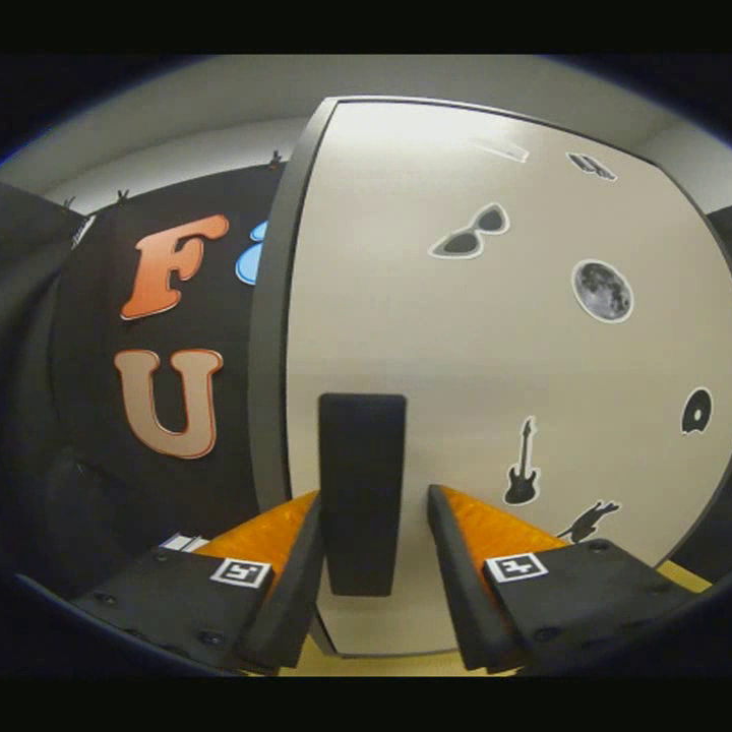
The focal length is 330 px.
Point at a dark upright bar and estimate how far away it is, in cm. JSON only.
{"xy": [362, 493], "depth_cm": 11.0}
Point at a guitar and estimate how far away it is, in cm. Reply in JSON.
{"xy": [521, 464], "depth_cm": 14.2}
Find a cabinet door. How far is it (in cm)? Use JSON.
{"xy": [512, 346], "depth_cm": 13.5}
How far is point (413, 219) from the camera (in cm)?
13.2
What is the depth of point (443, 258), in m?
0.132
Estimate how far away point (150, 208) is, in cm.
72.4
